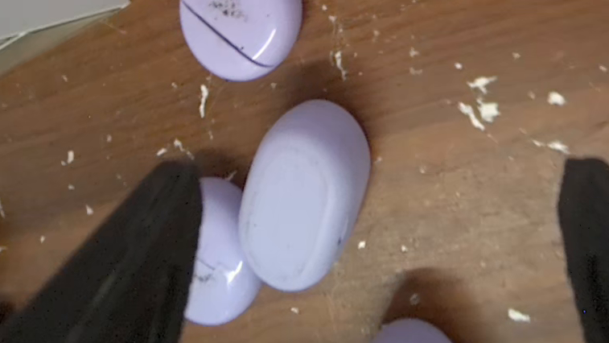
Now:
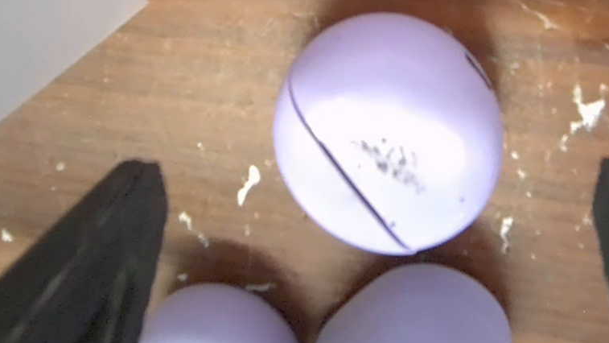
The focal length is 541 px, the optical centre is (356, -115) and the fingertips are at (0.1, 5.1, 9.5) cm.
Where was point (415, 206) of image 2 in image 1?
[249, 31]
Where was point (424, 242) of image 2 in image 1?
[268, 59]
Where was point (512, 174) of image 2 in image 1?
[327, 19]
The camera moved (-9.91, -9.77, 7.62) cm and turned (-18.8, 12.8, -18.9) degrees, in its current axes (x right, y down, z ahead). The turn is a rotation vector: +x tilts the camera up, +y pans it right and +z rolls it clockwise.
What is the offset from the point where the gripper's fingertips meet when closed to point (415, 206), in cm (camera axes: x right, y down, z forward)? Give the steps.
In image 1: (249, 31)
Lens distortion: small
Corrected for the turn = (249, 31) rotated by (18.8, -12.8, 18.9) degrees = (105, -209)
Parallax in y = -209 - 206 = -415 px
Pixels from centre = -209 - (-115) = -94 px
Depth = (focal length * move down - pixels from centre * move ahead) / parallax = (541 * (-9.77) - (-94) * 7.62) / (-415) = (-5285.57 - (-716.28)) / (-415) = -4569.29 / (-415) = 11.0 cm
Right of the camera ≈ 1.2 cm
Down from the camera ≈ 6.1 cm
Offset = (right, down, depth) - fingertips = (1.2, 6.1, 11.0) - (0.1, 5.1, 9.5) = (1.1, 1.0, 1.5) cm
Between the fingers? maybe
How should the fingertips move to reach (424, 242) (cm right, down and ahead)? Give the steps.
In image 1: (268, 59)
Lens distortion: small
Corrected for the turn = (268, 59) rotated by (18.8, -12.8, 18.9) degrees = (119, -175)
Parallax in y = -175 - 242 = -417 px
Pixels from centre = -175 - (-115) = -60 px
Depth = (focal length * move down - pixels from centre * move ahead) / parallax = (541 * (-9.77) - (-60) * 7.62) / (-417) = (-5285.57 - (-457.2)) / (-417) = -4828.37 / (-417) = 11.6 cm
Right of the camera ≈ 1.4 cm
Down from the camera ≈ 7.2 cm
Offset = (right, down, depth) - fingertips = (1.4, 7.2, 11.6) - (0.1, 5.1, 9.5) = (1.3, 2.1, 2.1) cm
Between the fingers? no
